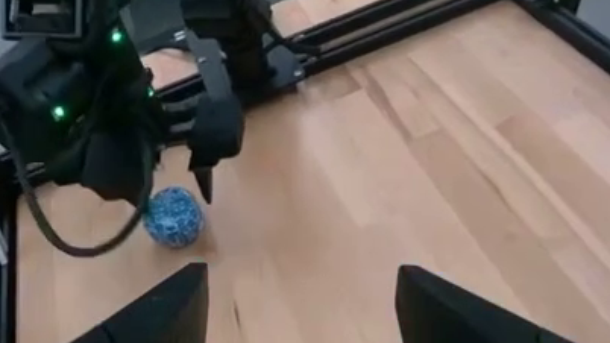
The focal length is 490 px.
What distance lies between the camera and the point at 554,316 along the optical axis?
0.424 m

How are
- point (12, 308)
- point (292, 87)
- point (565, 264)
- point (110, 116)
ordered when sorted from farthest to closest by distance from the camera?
1. point (292, 87)
2. point (12, 308)
3. point (565, 264)
4. point (110, 116)

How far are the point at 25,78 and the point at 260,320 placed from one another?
288 millimetres

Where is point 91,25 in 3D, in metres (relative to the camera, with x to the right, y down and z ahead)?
(-0.153, -0.105, 0.345)

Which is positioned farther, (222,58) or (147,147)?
(222,58)

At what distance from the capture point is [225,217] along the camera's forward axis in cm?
54.4

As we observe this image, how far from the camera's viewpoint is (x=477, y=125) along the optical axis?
57.2 centimetres

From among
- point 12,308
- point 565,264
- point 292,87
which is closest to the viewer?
point 565,264

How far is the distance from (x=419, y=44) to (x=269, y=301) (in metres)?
0.402

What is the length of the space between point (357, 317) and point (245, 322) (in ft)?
0.348

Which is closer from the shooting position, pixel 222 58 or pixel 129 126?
pixel 129 126

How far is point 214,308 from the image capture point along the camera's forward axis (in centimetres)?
47.4

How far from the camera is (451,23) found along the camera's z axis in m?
0.692

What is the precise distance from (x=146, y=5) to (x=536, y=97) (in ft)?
6.745

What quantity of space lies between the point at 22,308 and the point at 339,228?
35.8cm

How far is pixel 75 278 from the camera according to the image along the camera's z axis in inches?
20.57

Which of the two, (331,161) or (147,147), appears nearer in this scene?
(147,147)

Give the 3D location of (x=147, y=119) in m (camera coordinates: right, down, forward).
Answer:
(-0.137, -0.046, 0.422)

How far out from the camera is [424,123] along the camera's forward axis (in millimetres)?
586

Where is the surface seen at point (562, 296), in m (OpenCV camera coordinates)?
(0.219, 0.108, 0.434)

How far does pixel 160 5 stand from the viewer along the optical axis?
7.306ft

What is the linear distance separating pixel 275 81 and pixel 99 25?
0.310 m

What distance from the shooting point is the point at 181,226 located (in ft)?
1.646
